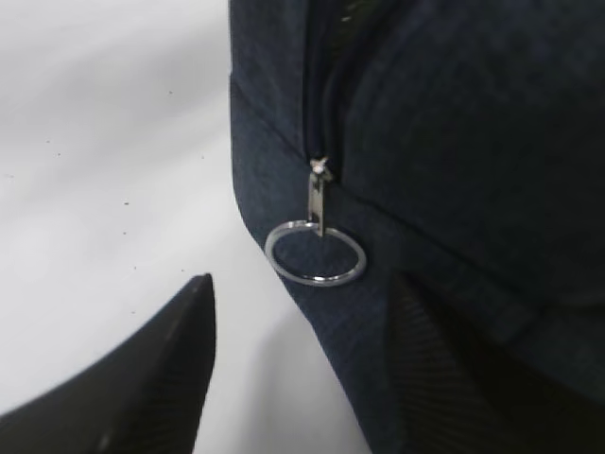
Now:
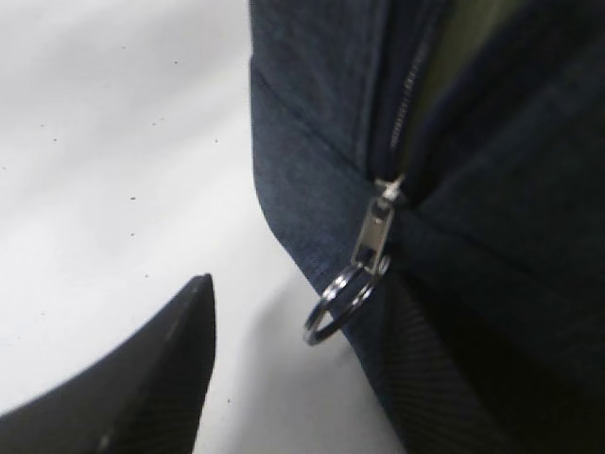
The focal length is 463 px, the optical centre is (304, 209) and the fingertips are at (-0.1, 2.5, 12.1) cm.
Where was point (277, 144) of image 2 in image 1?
[247, 141]
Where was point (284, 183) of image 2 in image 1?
[252, 177]
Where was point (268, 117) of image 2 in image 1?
[242, 119]
